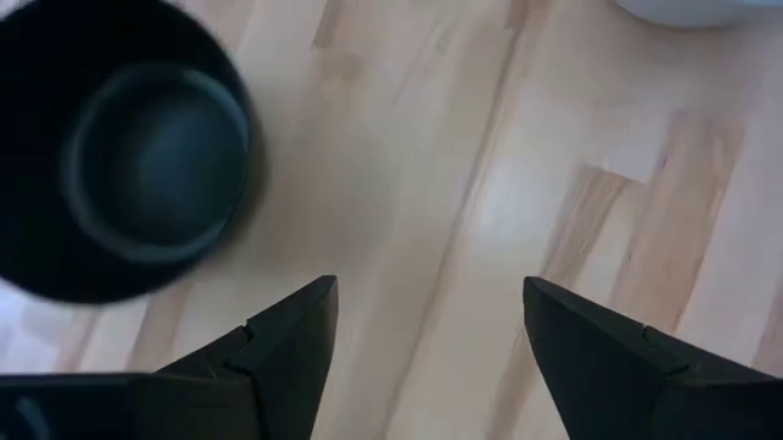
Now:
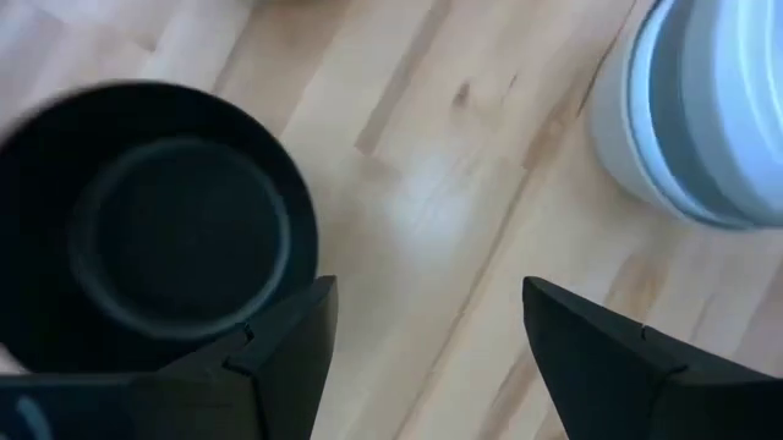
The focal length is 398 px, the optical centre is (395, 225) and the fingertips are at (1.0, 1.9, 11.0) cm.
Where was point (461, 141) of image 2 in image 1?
[429, 13]
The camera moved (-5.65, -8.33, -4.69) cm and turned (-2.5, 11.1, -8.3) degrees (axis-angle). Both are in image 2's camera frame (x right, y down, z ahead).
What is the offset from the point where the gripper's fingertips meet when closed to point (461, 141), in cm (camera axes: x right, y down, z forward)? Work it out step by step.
In image 1: (429, 13)
Lens distortion: small
Without the rotation = (429, 13) rotated by (2.5, -11.1, 8.3) degrees = (384, -7)
Parallax in y = -7 - 141 = -148 px
Pixels from centre = -7 - 225 = -232 px
Depth = (focal length × move down - pixels from centre × move ahead) / parallax = (398 × (-8.33) - (-232) × (-4.69)) / (-148) = (-3315.34 - 1088.08) / (-148) = -4403.42 / (-148) = 29.8 cm
Right of the camera = (x - centre x) × depth / focal length = (461 - 395) × 29.8 / 398 = 4.9 cm
Down from the camera = (y - centre y) × depth / focal length = (141 - 225) × 29.8 / 398 = -6.3 cm
From the fingertips = (right, down, depth) - fingertips = (4.9, -6.3, 29.8) - (1.0, 1.9, 11.0) = (3.9, -8.2, 18.8) cm
Is that point where the fingertips would close? no
